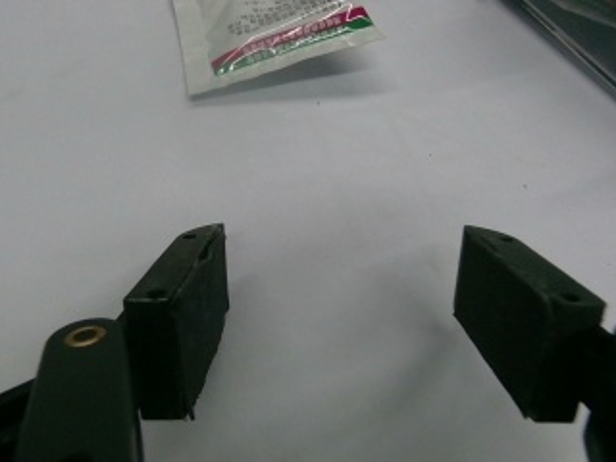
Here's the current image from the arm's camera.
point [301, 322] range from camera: 10.9 centimeters
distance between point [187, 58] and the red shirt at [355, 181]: red shirt not found
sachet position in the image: [274, 39]
